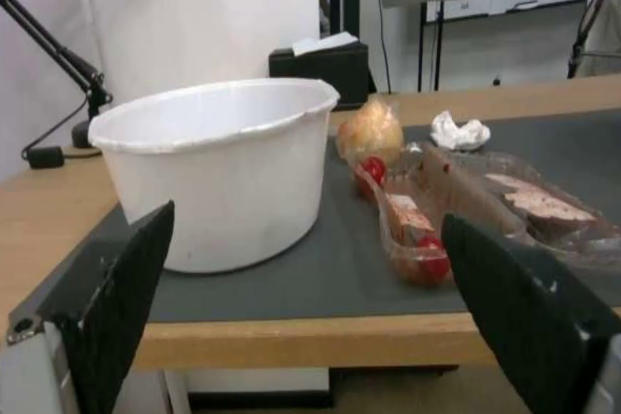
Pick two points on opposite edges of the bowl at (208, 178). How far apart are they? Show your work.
Actual size ≈ 18.2 cm
Edges: (117, 194), (324, 160)
Size in pixels = √((324 - 117)² + (194 - 160)²) = 210 px
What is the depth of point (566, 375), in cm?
7.4
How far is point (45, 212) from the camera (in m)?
0.459
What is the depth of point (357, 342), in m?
0.257
